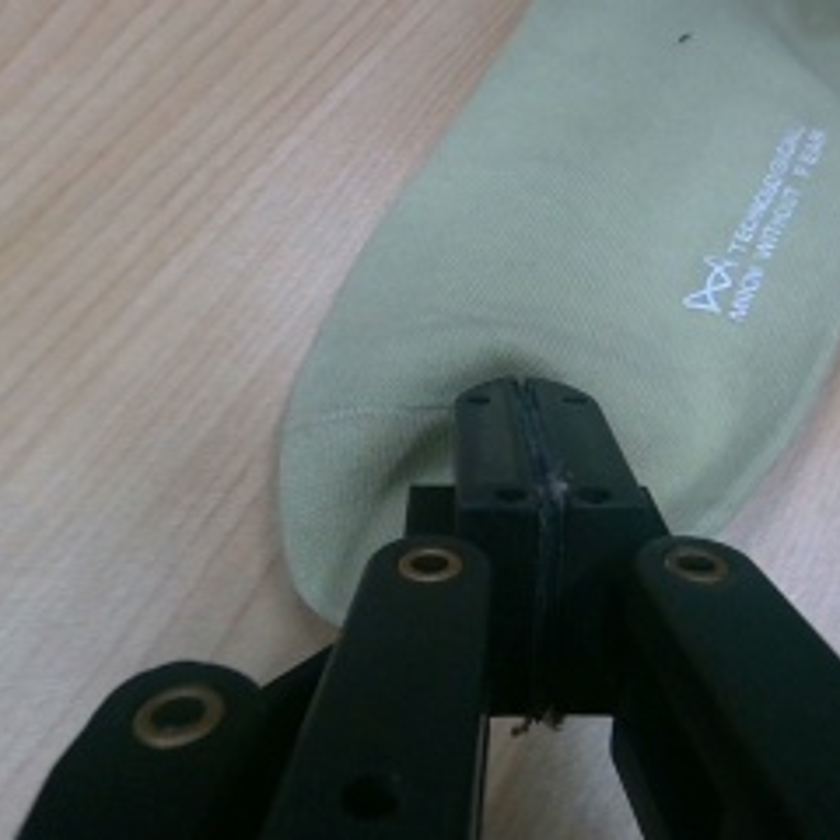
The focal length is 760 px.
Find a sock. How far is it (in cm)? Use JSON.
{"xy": [624, 236], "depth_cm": 11.4}
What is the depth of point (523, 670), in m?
0.076
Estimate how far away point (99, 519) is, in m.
0.109
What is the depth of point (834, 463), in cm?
11.8
